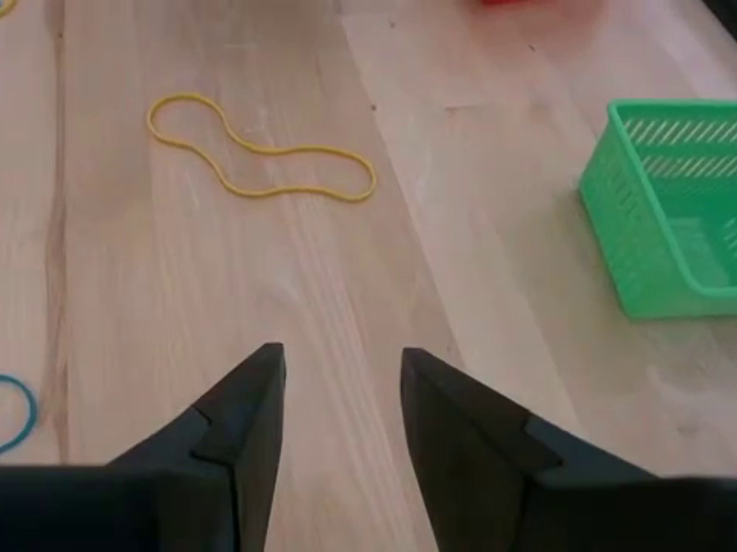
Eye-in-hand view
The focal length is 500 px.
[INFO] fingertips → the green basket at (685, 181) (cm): 30.5
